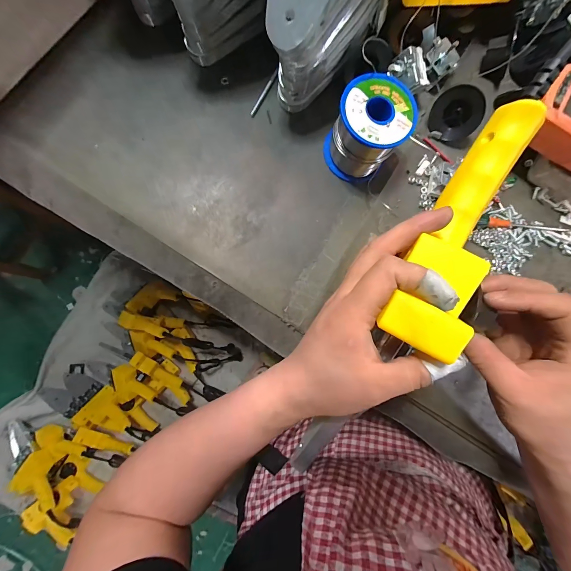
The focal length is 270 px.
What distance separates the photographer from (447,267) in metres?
0.164

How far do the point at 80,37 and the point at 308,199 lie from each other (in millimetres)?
279

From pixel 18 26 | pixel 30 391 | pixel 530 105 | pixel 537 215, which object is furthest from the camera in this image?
pixel 30 391

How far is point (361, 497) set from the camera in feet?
0.733

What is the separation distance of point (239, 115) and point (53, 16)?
0.184 metres

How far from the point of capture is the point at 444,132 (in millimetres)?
290

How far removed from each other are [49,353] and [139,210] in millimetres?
991

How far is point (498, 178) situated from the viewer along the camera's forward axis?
0.180 m

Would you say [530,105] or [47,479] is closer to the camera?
[530,105]

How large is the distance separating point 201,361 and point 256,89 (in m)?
0.832

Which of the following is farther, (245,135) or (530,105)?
(245,135)

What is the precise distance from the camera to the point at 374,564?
0.533 feet

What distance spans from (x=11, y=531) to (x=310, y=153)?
1.490 m

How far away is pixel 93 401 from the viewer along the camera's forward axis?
34.48 inches

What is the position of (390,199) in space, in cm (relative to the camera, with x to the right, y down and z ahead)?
(10.9, -9.0, 28.4)

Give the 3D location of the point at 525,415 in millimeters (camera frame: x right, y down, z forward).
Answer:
(158, 85, 180)

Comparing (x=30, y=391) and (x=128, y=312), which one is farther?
(x=30, y=391)

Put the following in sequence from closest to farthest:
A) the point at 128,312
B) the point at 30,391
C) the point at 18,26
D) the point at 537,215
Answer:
1. the point at 18,26
2. the point at 537,215
3. the point at 128,312
4. the point at 30,391

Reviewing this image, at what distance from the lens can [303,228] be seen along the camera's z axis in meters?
0.272

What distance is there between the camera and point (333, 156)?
280mm

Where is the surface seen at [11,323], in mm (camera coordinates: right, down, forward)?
(-910, 123, 918)

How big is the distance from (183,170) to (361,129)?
170 millimetres

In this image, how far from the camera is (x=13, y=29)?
0.783 feet
